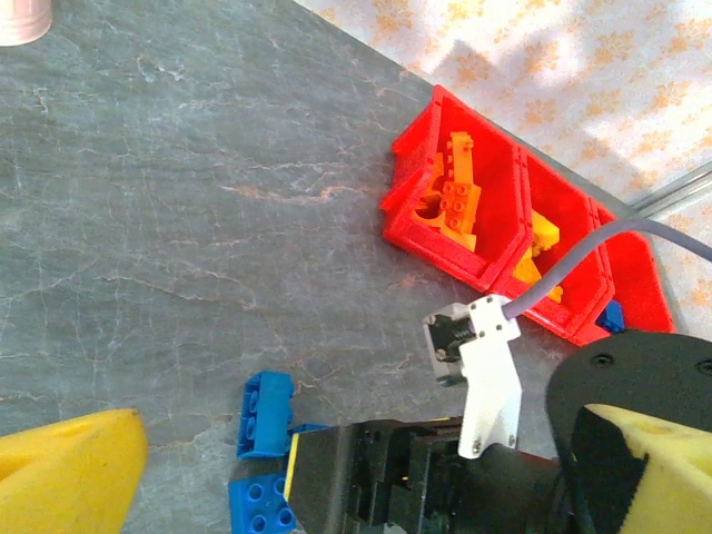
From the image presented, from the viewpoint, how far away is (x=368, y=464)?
7.64 inches

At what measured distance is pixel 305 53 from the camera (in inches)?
19.41

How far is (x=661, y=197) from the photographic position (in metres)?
0.824

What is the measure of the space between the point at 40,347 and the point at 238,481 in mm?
133

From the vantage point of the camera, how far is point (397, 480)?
189mm

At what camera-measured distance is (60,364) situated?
0.794 feet

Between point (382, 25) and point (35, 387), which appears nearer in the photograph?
point (35, 387)

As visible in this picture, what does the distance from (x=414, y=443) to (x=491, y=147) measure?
0.388 m

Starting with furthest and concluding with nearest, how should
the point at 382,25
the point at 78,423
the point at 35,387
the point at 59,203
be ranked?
the point at 382,25
the point at 59,203
the point at 35,387
the point at 78,423

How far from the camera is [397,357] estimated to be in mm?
369

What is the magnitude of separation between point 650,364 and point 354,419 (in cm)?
22.4

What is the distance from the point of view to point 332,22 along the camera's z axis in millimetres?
556

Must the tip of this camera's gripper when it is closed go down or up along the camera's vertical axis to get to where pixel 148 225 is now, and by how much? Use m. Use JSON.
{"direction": "up", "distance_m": 0.065}

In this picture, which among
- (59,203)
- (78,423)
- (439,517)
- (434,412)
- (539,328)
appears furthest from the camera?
(539,328)

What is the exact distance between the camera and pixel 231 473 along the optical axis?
263mm

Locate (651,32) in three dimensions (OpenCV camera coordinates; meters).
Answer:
(0.402, -0.315, 0.580)

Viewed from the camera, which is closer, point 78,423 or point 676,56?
point 78,423

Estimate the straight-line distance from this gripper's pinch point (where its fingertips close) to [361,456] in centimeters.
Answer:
11.6

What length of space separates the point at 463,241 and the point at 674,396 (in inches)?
11.98

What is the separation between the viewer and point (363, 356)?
1.150ft

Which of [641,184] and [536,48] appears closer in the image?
[536,48]

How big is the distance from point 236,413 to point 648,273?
524 mm

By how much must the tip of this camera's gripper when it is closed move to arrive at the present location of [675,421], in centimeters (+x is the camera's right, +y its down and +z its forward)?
(8.5, 0.6, 2.2)

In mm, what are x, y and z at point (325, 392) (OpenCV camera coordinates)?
(-18, 91, 319)

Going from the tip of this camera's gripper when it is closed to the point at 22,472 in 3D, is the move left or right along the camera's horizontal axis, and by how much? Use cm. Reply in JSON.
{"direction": "left", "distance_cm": 5.1}

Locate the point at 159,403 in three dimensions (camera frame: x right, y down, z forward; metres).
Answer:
(-0.114, 0.081, 0.259)

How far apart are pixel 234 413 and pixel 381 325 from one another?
145 mm
